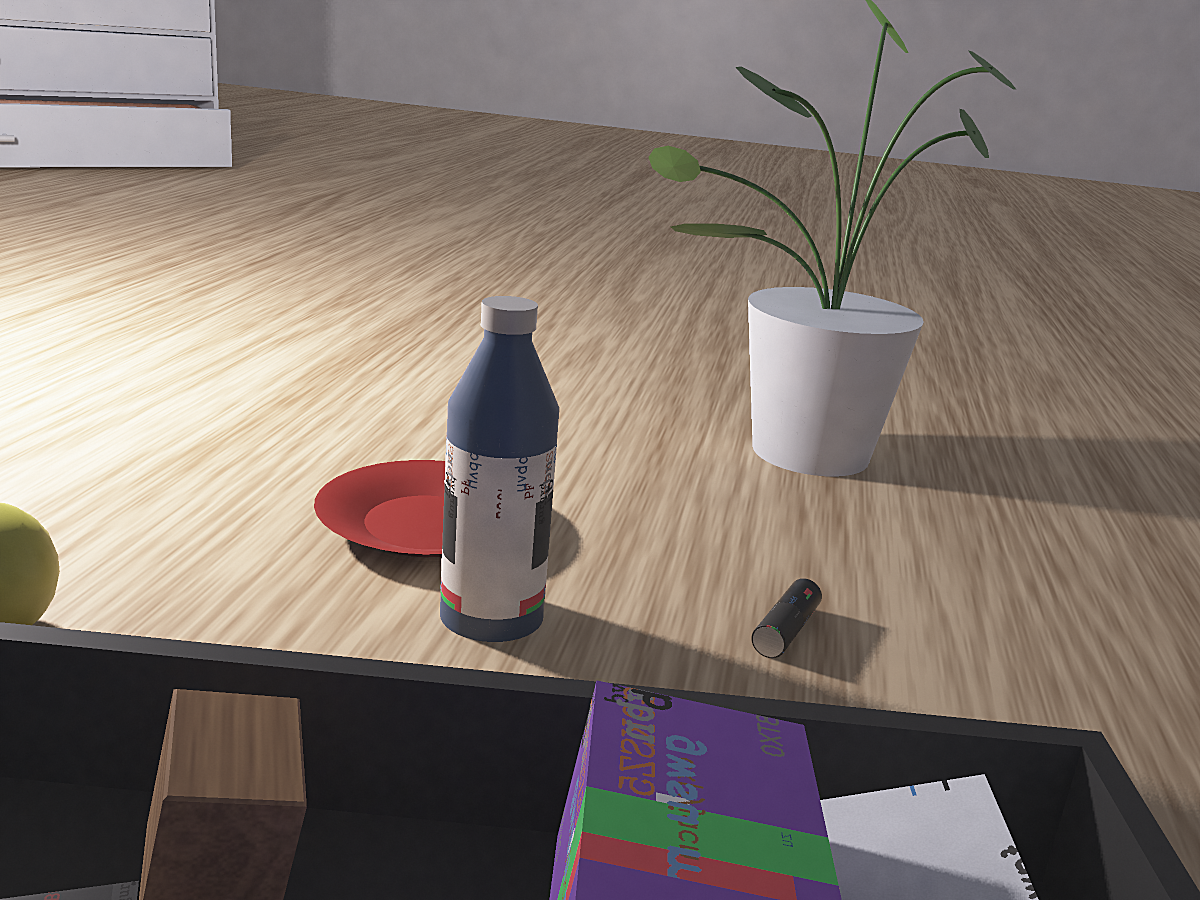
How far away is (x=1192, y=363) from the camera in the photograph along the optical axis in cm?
135.7

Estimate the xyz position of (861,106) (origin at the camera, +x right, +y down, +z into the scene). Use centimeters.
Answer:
(74.3, -97.7, 317.8)

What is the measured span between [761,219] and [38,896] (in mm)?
1824

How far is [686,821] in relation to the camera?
332mm

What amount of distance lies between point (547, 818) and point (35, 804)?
221mm

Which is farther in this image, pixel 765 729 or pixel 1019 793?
pixel 1019 793

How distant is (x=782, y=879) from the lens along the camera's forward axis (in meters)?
0.317

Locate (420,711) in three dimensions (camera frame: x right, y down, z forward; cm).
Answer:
(-7.6, 11.1, 47.4)

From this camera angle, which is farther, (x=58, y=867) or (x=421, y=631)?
(x=421, y=631)

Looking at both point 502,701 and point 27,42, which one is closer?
point 502,701

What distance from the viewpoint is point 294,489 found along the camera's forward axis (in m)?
0.806

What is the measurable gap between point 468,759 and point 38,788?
19.1 centimetres

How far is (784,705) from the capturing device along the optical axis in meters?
0.475

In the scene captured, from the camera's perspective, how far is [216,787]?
0.363m

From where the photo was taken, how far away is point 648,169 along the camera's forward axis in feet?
8.334

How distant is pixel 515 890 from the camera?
461 millimetres

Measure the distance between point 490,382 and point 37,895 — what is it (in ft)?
1.021

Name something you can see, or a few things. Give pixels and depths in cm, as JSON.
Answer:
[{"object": "block", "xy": [225, 799], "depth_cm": 36.0}]
